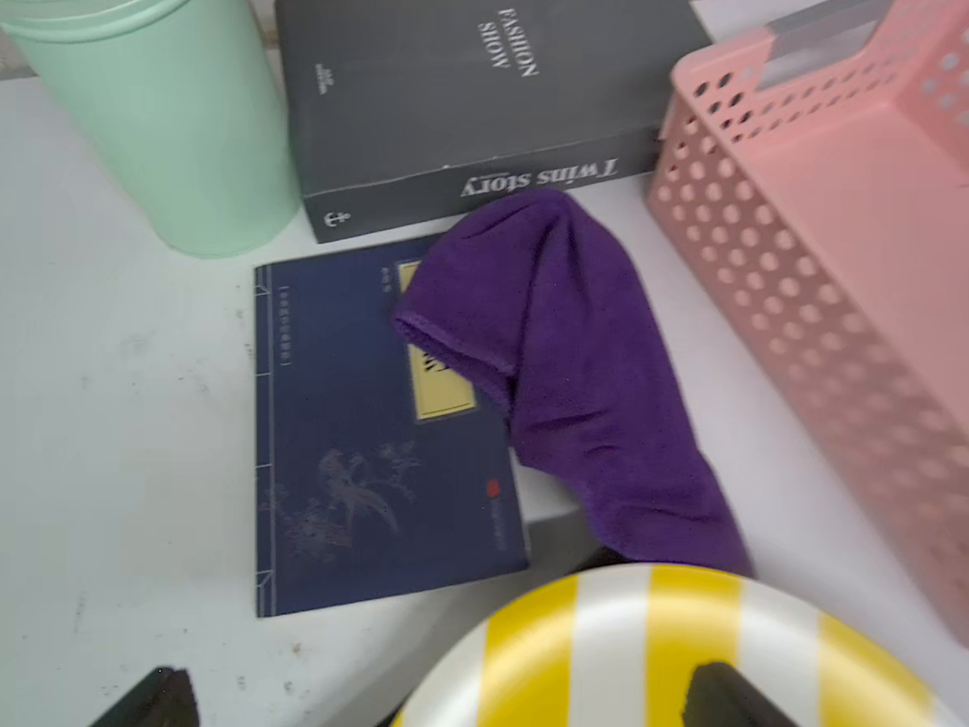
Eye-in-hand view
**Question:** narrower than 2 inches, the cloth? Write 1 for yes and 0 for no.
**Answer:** 0

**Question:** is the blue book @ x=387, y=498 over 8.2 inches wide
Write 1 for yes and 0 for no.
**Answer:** 0

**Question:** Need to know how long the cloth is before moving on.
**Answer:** 7.9 inches

